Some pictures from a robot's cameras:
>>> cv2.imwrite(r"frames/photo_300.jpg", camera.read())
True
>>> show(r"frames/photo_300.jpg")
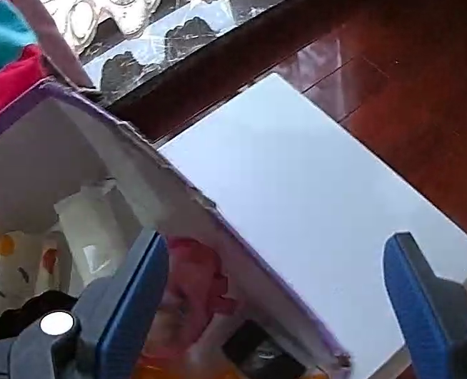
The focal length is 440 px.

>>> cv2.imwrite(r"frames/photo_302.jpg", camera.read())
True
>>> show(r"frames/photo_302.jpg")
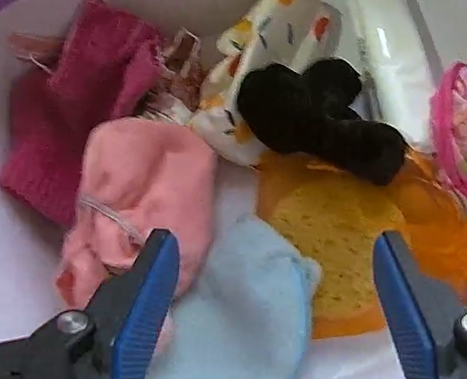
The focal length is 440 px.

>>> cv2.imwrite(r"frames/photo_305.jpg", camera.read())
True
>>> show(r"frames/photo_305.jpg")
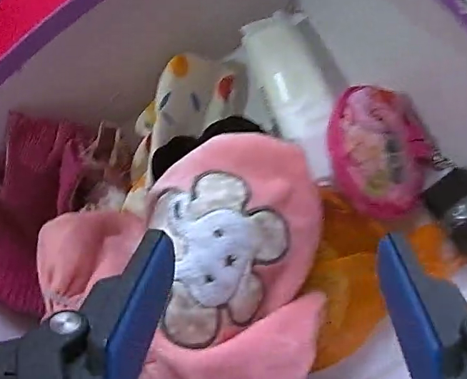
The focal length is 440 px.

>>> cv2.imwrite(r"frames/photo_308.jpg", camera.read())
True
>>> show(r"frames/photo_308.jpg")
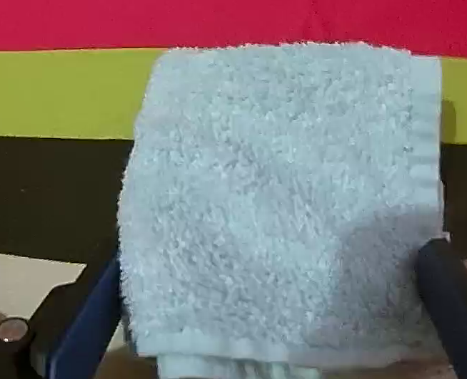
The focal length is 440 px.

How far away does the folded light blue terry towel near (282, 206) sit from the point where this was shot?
It's roughly 11.7 centimetres from the lens.

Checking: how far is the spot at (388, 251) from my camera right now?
I'd say 11.3 centimetres.

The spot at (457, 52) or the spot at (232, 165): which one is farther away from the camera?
Farther: the spot at (457, 52)

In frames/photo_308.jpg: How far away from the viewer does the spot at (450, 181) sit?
That's 14.5 centimetres.

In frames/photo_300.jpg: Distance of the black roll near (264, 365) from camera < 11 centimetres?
No.

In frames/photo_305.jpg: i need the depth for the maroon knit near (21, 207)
27.9 centimetres from the camera.

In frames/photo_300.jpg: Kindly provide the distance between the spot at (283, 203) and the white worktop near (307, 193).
It comes to 2.0 centimetres.

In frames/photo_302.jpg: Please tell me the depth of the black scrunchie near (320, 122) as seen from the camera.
Roughly 21.6 centimetres from the viewpoint.

